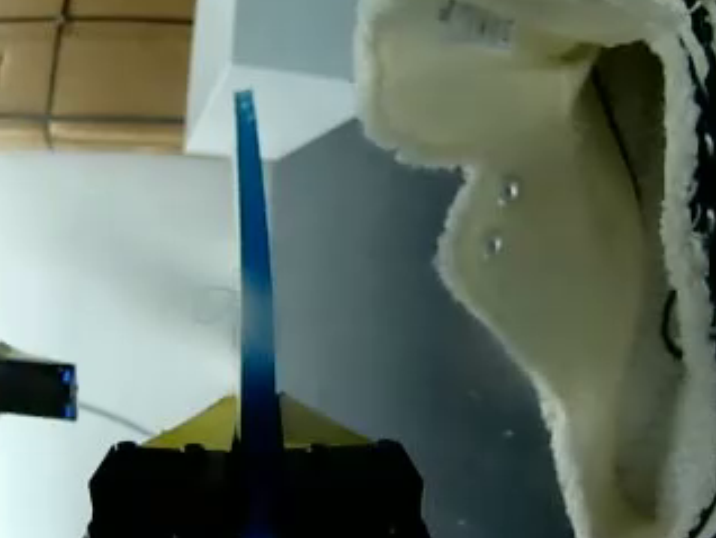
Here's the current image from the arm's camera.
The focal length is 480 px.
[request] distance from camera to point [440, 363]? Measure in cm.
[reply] 32
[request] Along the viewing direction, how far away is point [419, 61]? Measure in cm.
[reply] 13
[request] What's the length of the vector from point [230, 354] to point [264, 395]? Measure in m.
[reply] 1.50
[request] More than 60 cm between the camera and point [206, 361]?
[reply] yes
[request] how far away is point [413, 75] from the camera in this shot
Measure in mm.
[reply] 128
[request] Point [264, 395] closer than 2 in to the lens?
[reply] no
